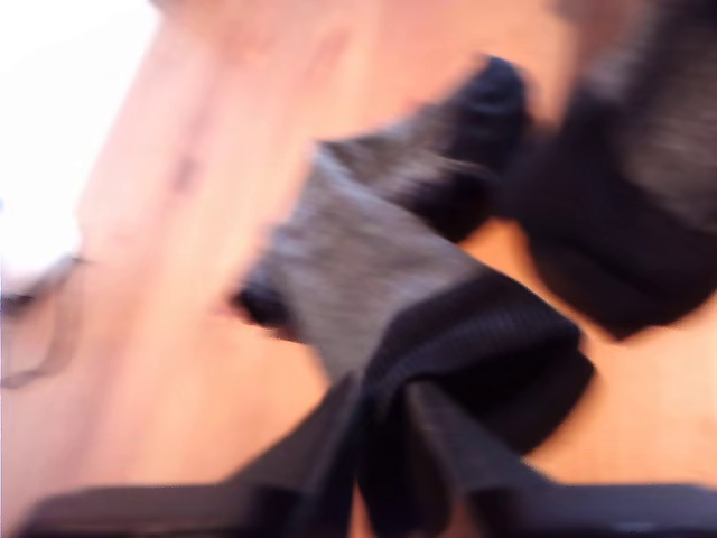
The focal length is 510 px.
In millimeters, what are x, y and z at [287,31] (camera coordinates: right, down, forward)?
(-57, -168, 347)

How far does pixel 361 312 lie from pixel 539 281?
0.179 feet

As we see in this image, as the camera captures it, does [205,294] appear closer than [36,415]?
Yes

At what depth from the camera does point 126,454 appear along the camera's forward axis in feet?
0.822

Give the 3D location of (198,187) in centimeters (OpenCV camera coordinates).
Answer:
(-11.1, -5.9, 32.8)

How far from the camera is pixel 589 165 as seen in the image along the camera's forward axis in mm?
131

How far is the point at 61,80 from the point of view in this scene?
52.0cm

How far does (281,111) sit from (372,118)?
0.083 meters

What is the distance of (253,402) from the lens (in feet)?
0.693

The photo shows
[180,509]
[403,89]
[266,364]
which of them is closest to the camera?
[180,509]

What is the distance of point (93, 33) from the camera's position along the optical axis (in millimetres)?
555

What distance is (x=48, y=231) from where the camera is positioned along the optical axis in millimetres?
424

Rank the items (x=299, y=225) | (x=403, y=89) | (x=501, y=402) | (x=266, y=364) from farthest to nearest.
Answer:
(x=403, y=89), (x=266, y=364), (x=299, y=225), (x=501, y=402)

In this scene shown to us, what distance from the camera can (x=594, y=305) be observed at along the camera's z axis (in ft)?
0.436

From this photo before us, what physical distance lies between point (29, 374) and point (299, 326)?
290mm

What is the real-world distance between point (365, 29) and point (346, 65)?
0.024 meters

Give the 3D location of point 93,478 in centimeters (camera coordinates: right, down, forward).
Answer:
(-14.1, 10.1, 25.9)

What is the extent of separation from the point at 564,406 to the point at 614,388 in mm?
14

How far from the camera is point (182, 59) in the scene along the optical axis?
1.507ft

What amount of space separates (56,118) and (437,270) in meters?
0.519

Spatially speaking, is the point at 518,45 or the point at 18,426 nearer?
the point at 518,45

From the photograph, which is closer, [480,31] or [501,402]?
[501,402]

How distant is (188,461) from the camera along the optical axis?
22.0 centimetres
